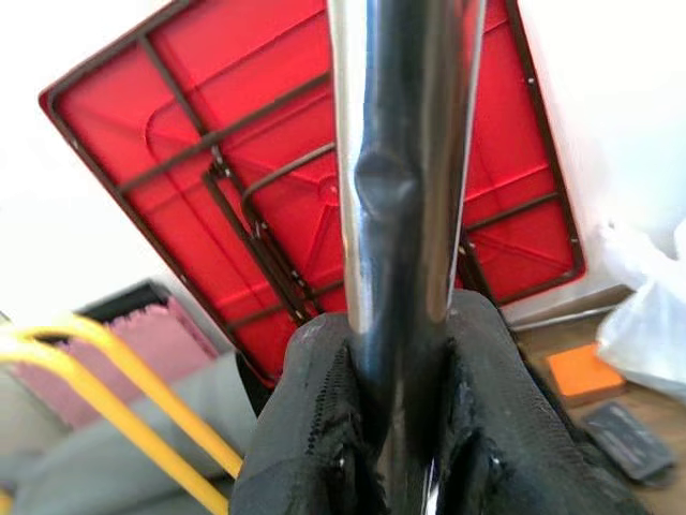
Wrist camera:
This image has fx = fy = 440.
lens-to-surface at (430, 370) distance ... 2.9 inches
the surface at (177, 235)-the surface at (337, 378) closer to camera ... The surface at (337, 378)
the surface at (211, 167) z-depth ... 34.8 inches
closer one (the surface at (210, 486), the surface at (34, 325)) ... The surface at (34, 325)
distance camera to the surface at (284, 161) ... 35.5 inches
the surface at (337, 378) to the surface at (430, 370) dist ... 0.6 inches
